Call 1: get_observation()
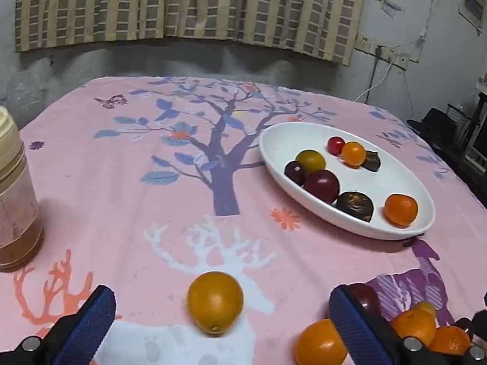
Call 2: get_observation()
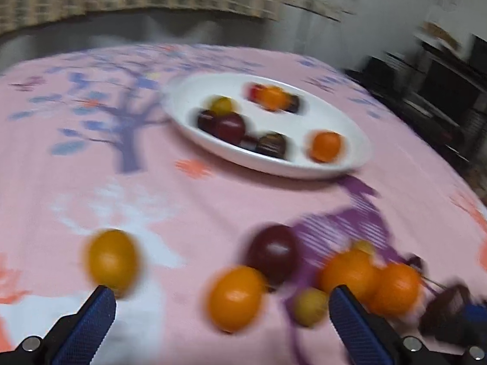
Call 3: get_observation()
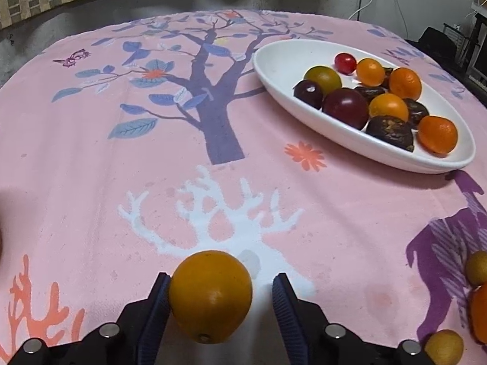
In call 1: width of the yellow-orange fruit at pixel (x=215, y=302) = 3.6 centimetres
